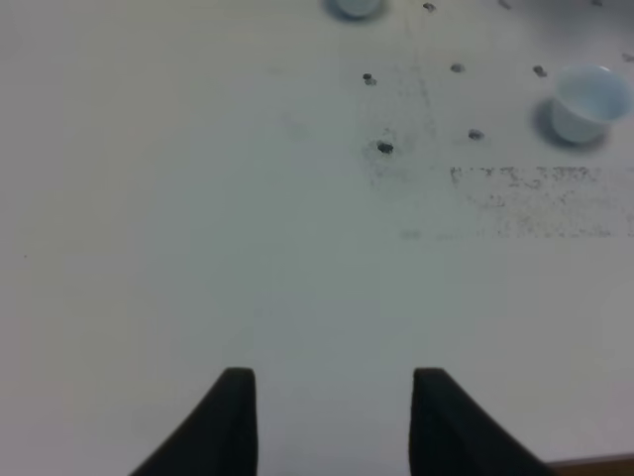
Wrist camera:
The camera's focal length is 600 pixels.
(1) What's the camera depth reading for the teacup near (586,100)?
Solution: 40 cm.
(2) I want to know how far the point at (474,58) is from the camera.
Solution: 43 cm.
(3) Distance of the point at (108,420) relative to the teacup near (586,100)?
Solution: 35 cm.
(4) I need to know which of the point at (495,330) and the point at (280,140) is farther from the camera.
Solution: The point at (280,140).
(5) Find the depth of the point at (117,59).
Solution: 42 cm.
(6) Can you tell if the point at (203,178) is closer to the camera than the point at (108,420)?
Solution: No.
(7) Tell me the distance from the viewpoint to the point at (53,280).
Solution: 33 cm.
